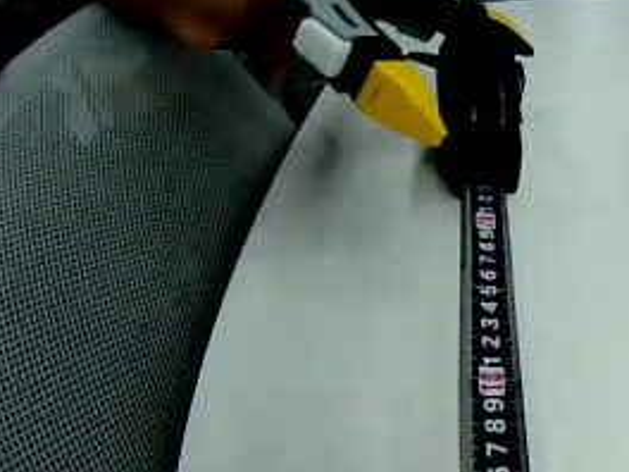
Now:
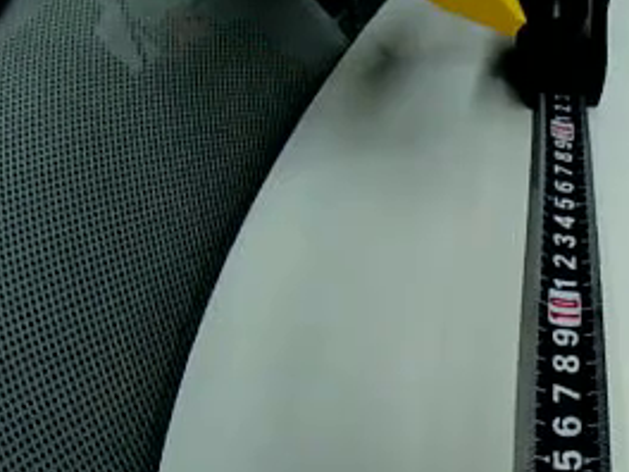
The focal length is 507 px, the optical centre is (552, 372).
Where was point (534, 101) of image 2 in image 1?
[461, 192]
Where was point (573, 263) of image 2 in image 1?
[497, 342]
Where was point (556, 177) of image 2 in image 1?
[481, 267]
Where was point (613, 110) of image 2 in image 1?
[531, 194]
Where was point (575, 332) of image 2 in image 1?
[501, 400]
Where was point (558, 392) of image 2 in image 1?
[490, 448]
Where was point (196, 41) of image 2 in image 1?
[159, 135]
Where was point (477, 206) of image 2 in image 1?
[417, 293]
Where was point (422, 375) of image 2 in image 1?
[381, 444]
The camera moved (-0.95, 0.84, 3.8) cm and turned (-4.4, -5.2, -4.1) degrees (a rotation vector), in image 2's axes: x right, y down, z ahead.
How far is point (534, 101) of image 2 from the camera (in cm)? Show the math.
Match in image 1: (461, 192)
Lens distortion: too large to triangulate
Estimated depth ~ 22.5 cm
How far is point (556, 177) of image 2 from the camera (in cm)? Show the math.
Match in image 1: (481, 267)
Lens distortion: too large to triangulate
Estimated depth ~ 18.7 cm
